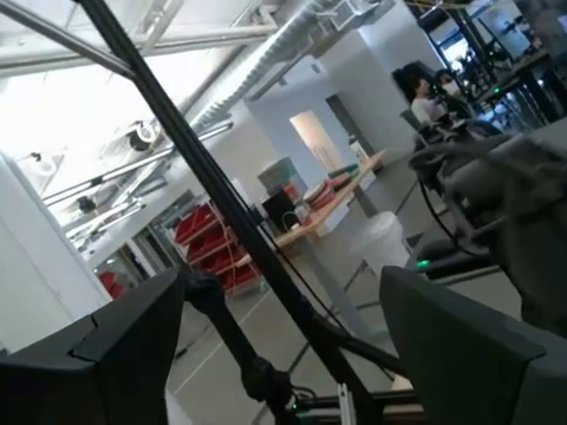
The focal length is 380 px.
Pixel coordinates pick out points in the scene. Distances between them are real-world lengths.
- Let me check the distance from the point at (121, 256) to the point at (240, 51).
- Close to 10.1 ft.
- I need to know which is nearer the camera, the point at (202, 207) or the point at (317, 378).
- I'd say the point at (317, 378).
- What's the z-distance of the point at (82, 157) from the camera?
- 14.5 ft, roughly.
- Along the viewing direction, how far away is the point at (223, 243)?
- Maybe 14.8 ft.
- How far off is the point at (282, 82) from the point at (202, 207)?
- Straight line: 6.6 ft.
